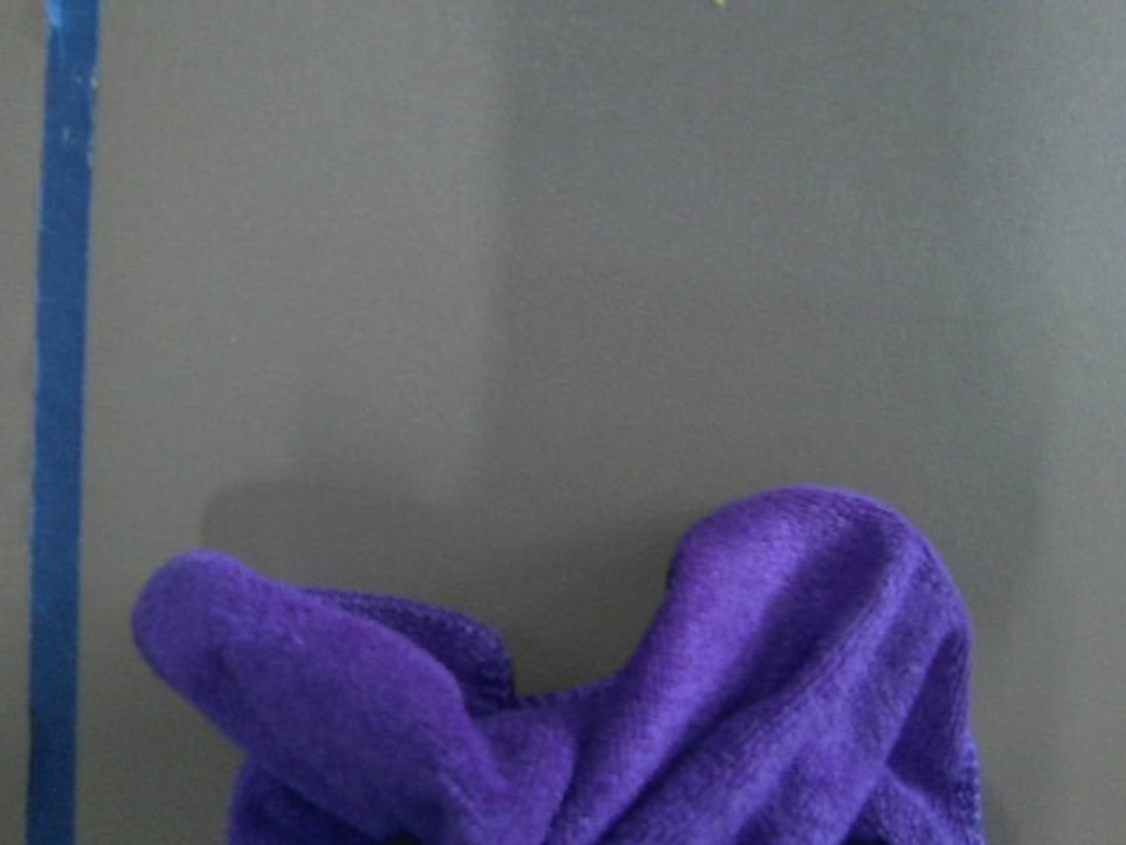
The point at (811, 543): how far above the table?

around 1.8 cm

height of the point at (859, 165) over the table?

around 0.0 cm

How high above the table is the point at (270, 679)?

around 3.8 cm

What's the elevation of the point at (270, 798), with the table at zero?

around 2.3 cm

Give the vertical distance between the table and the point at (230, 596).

around 3.4 cm

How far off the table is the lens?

around 16.6 cm

